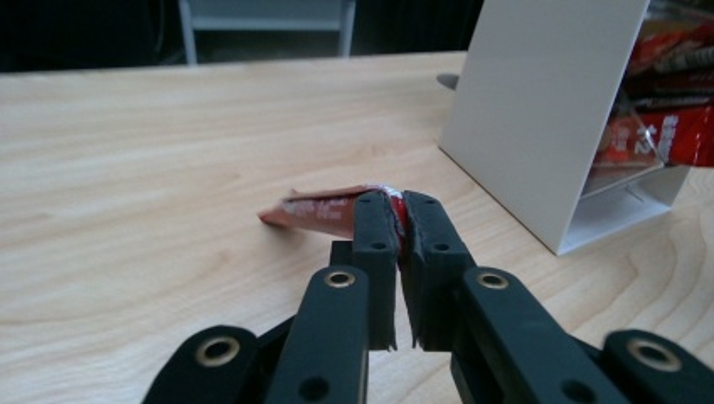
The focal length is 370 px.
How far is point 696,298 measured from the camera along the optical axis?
0.21 m

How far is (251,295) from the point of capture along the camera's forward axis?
0.561 feet

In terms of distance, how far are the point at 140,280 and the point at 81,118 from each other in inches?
6.25

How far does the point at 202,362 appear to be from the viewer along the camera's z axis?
54 millimetres

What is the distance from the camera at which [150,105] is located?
280 millimetres

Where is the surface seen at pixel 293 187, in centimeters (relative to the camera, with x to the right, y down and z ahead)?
(-4.0, -0.9, 23.3)

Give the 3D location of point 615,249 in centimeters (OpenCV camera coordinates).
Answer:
(16.7, 3.1, 23.5)

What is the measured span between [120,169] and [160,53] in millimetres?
1637

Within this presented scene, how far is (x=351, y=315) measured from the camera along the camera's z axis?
6.1 cm

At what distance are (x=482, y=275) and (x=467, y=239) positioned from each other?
15.4cm

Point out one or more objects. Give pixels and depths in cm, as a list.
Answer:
- white box [538,101]: 21.1 cm

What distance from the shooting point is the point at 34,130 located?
0.774ft

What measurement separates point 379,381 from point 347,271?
3.85 inches

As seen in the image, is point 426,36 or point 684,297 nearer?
point 684,297

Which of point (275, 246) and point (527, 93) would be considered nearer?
point (275, 246)

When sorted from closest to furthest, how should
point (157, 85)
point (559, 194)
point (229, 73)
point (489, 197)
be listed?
1. point (559, 194)
2. point (489, 197)
3. point (157, 85)
4. point (229, 73)

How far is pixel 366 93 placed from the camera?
0.36m

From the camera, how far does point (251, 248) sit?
19.2 cm
